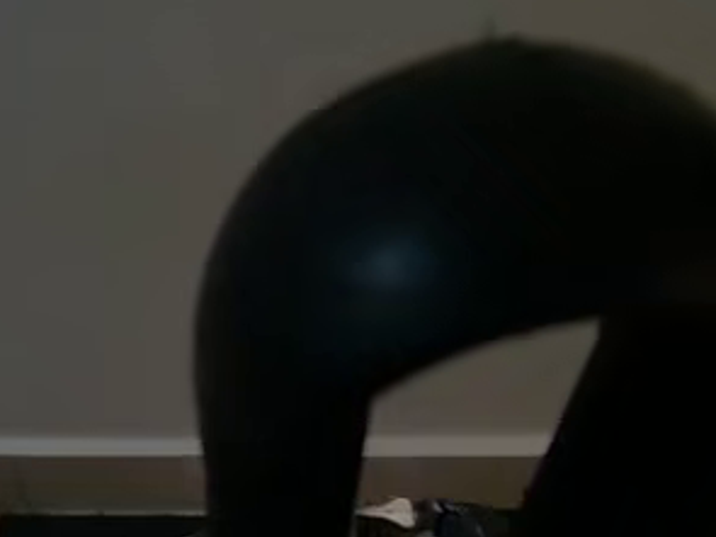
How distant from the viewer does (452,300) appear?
0.128 feet

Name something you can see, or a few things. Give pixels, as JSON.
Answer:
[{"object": "black loop grip", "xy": [503, 358]}]

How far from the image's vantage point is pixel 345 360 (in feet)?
0.149

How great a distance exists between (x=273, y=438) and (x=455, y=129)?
0.022 m

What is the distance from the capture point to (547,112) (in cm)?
3.8

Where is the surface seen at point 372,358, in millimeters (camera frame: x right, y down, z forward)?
(1, 4, 45)

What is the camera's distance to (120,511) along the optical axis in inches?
31.96

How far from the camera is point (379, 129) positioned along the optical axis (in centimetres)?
4.0

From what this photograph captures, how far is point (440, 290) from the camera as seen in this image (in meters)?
0.039

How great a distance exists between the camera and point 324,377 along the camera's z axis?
0.048 meters

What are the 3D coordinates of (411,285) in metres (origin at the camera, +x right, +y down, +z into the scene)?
(0.002, 0.001, 0.039)

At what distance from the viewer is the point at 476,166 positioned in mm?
37
